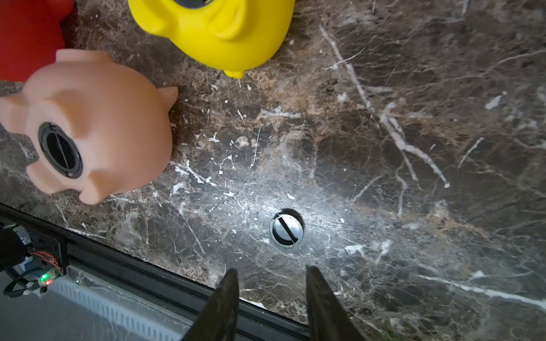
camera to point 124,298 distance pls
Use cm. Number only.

30.4

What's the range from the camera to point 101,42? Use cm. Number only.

24.0

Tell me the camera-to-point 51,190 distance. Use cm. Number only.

16.8

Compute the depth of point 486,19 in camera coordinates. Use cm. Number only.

14.3

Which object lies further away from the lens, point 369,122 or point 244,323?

point 244,323

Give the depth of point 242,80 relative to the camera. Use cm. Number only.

20.0

